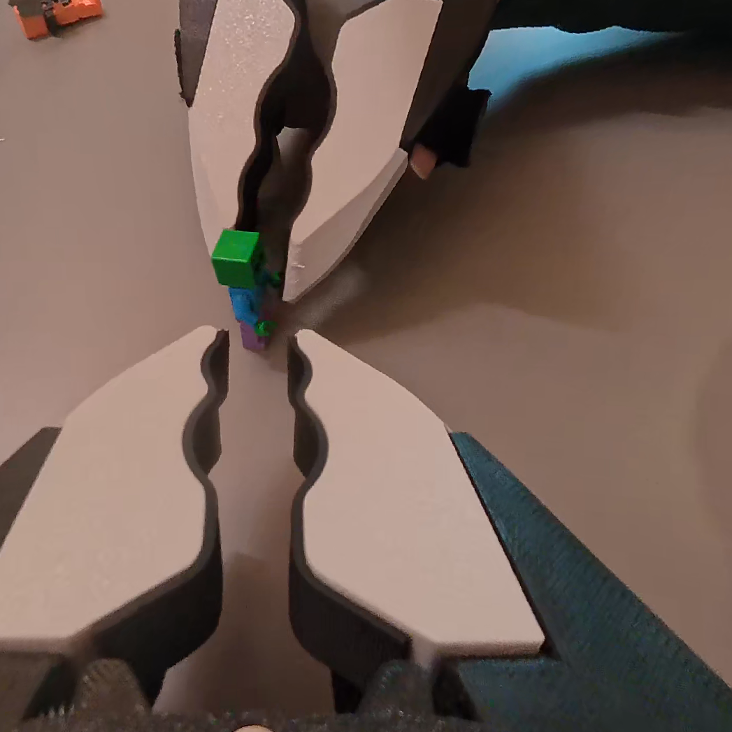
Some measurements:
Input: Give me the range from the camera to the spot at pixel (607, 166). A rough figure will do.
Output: around 26 centimeters
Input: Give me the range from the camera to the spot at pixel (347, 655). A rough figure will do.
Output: around 7 centimeters
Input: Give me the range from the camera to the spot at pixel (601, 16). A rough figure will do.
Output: around 28 centimeters
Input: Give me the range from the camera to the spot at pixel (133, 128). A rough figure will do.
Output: around 25 centimeters
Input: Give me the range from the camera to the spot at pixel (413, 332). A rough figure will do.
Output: around 20 centimeters
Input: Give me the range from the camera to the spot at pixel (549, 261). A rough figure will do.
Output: around 23 centimeters
